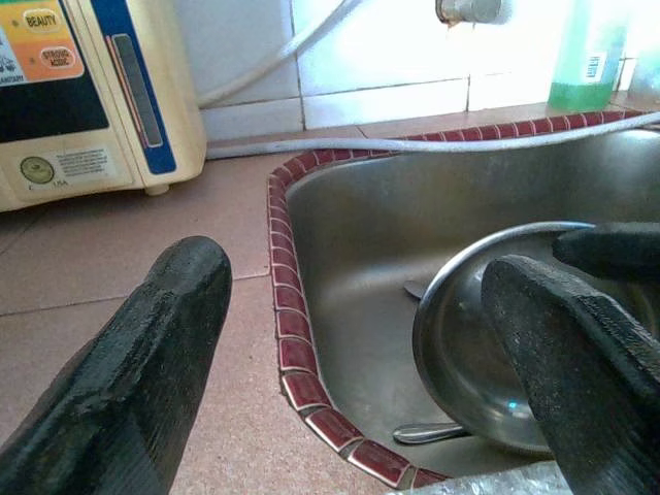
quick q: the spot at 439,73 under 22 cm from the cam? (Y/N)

N

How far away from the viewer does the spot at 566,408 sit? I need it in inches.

about 2.9 in

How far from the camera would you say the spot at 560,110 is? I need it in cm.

about 45.1 cm

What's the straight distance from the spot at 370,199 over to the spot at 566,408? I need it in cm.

about 34.6 cm

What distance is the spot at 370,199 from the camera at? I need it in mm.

about 410 mm

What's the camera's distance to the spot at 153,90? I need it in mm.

about 266 mm

